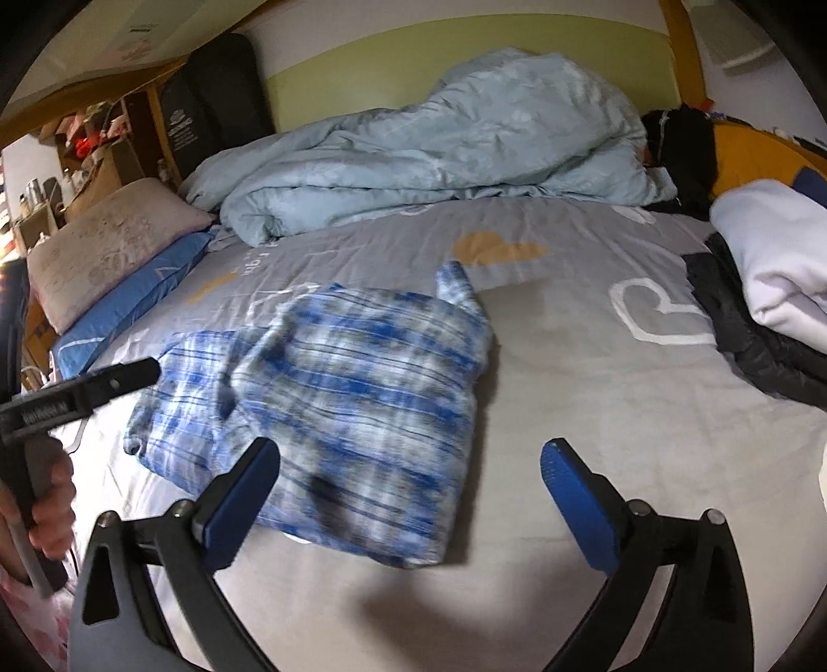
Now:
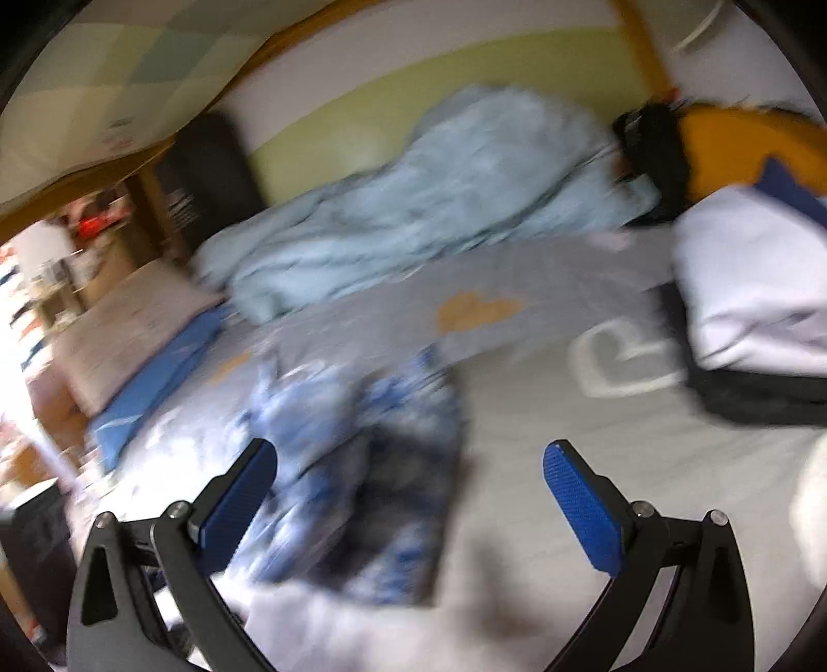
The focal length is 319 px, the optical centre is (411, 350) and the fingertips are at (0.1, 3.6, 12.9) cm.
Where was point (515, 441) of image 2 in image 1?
[551, 374]
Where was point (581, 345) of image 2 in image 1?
[617, 293]
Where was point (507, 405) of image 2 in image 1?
[543, 336]
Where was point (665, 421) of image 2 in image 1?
[706, 374]
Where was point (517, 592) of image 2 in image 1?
[545, 551]
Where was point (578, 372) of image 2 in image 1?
[617, 316]
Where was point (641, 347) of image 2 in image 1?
[676, 306]
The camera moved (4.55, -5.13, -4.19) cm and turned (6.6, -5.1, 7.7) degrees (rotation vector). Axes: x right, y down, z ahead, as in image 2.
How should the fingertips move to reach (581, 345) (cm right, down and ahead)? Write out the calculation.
Match in image 1: (617, 293)
Lens distortion: too large to triangulate
Depth ≈ 30.1 cm
Right of the camera ≈ 18.0 cm
Down from the camera ≈ -0.5 cm
Offset = (right, down, depth) - fingertips = (18.0, -0.5, 30.1) - (0.1, 3.6, 12.9) = (17.9, -4.1, 17.2) cm
Between the fingers? no
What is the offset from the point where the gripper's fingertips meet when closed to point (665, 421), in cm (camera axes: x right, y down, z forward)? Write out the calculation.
Match in image 1: (706, 374)
Lens distortion: too large to triangulate
Depth ≈ 18.7 cm
Right of the camera ≈ 20.1 cm
Down from the camera ≈ 5.6 cm
Offset = (right, down, depth) - fingertips = (20.1, 5.6, 18.7) - (0.1, 3.6, 12.9) = (20.0, 2.0, 5.8) cm
Between the fingers? no
